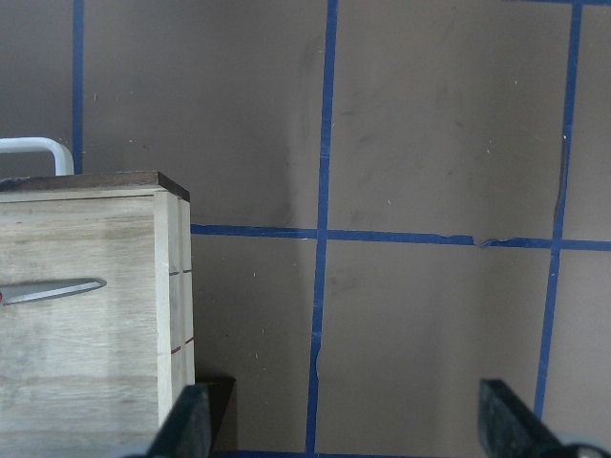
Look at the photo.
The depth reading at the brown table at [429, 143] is seventeen inches.
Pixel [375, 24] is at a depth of seventeen inches.
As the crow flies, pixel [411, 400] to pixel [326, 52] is fourteen inches.
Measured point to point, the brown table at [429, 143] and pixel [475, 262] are five inches apart.
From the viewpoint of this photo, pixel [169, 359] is eleven inches away.
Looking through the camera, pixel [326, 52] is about seventeen inches away.
